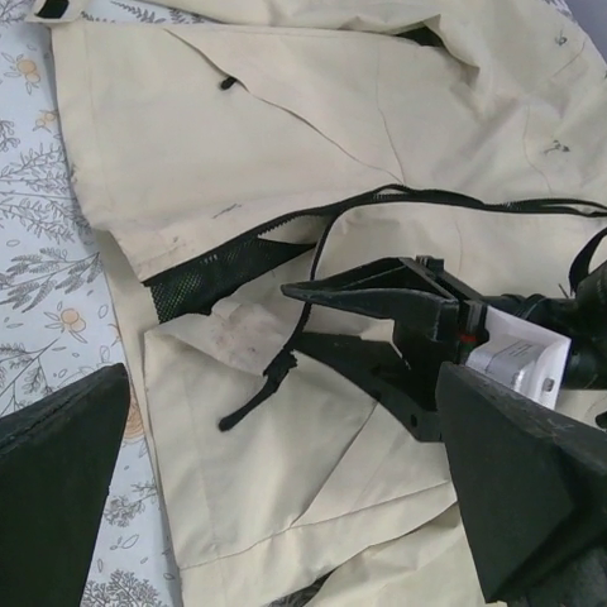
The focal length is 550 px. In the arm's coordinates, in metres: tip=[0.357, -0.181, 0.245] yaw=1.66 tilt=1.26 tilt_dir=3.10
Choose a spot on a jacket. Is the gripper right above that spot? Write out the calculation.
Jacket: at (258, 139)
Going straight down, the gripper lands at: (152, 456)
Offset right in the image ≈ 0.060 m
Offset up in the image ≈ 0.255 m
Image right, in the arm's axes = (cos(yaw), sin(yaw)) = (cos(1.66), sin(1.66)) = (-0.089, 0.996)
Image up, in the arm's axes = (-sin(yaw), cos(yaw)) = (-0.996, -0.089)
Move = offset right × image right + offset up × image up = 0.060 × (-0.089, 0.996) + 0.255 × (-0.996, -0.089) = (-0.259, 0.037) m
New position = tip + move = (0.357, -0.181) + (-0.259, 0.037) = (0.098, -0.144) m
Length of the move = √((-0.259)² + 0.037²) = 0.262 m
Lined up (within 0.02 m)? 0.262 ≥ 0.02, so no
